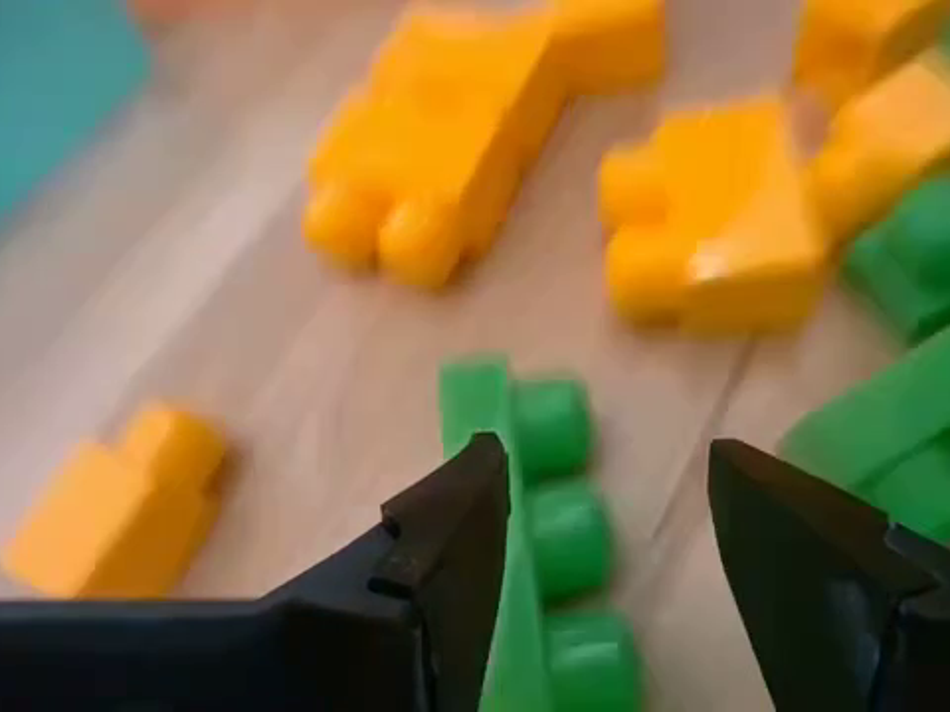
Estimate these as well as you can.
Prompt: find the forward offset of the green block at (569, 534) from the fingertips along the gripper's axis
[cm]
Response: 3.4 centimetres

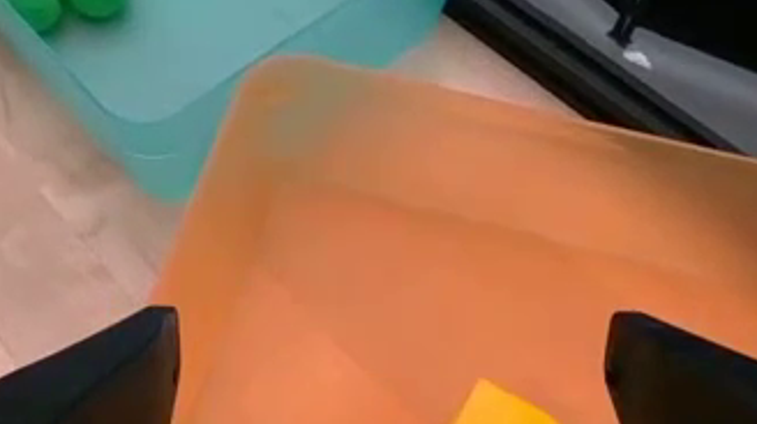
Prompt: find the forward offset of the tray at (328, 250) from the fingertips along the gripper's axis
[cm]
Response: 18.2 centimetres

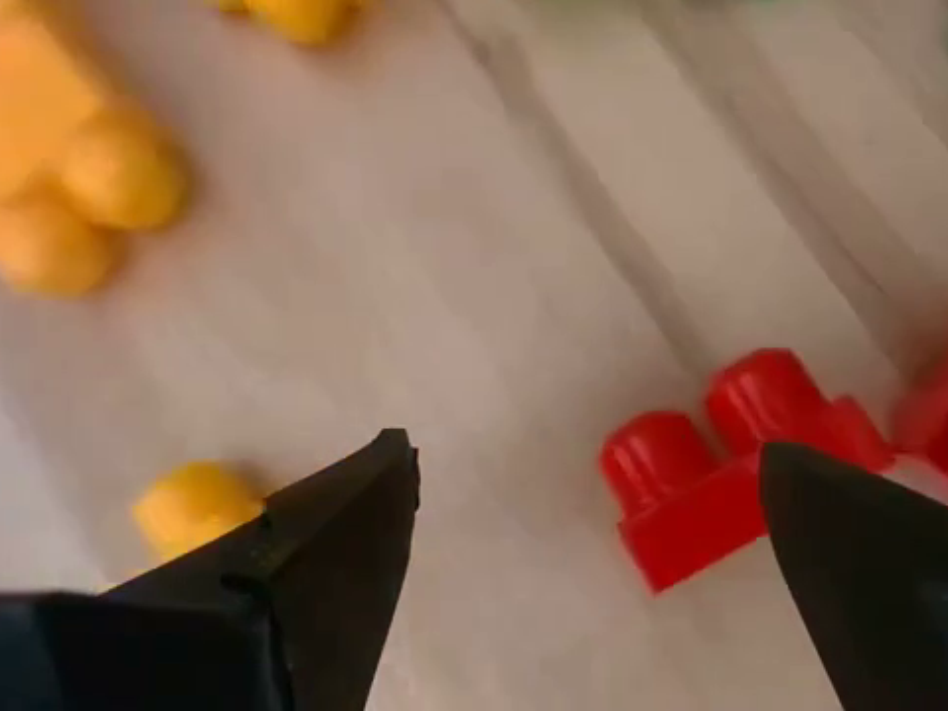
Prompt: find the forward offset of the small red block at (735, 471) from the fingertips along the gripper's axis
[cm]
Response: 3.6 centimetres

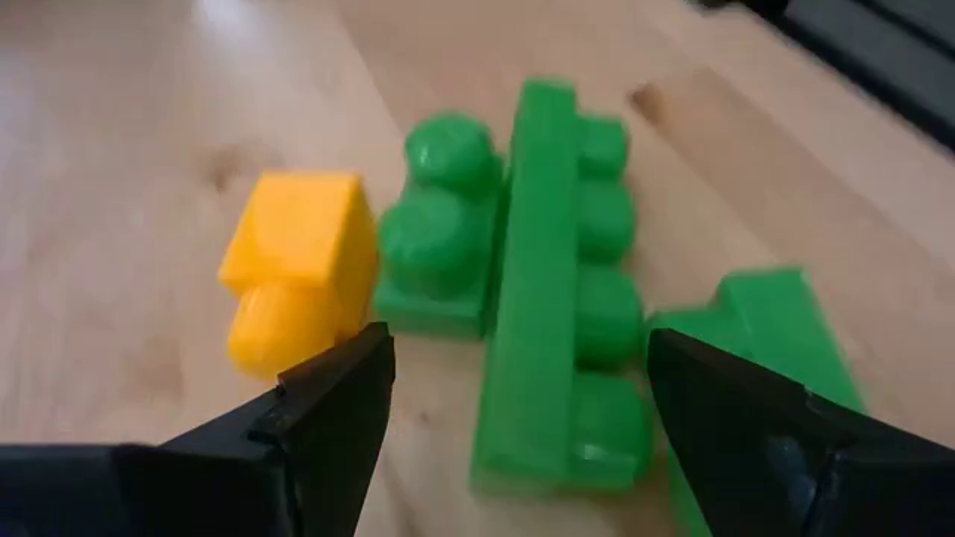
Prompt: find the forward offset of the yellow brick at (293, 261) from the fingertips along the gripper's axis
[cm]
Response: 2.1 centimetres

